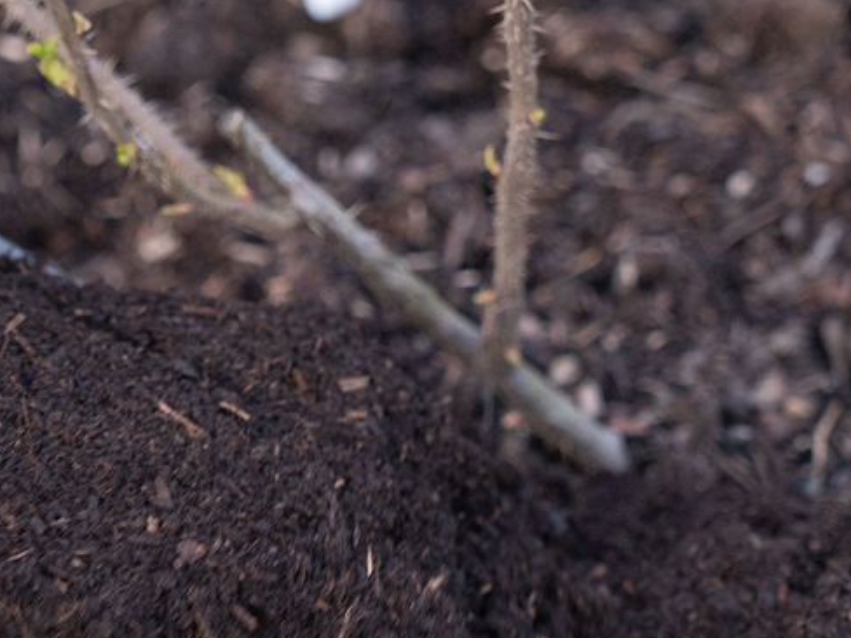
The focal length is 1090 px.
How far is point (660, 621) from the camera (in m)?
0.33
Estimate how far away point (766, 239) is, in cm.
47.1
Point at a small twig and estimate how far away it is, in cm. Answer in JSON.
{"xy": [429, 305], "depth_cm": 37.7}
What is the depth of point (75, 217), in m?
0.53
